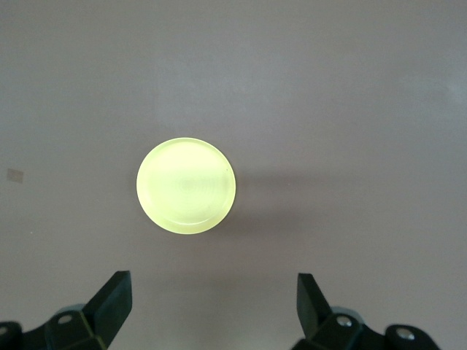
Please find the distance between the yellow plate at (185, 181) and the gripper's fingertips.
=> Roughly 39.1 cm.
